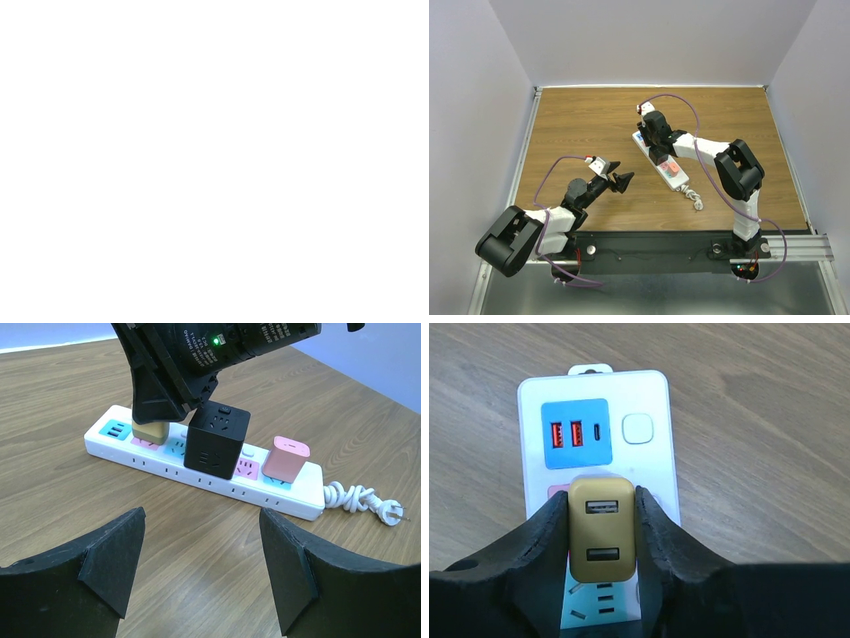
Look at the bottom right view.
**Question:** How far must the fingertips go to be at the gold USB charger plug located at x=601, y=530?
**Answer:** 0.5 inches

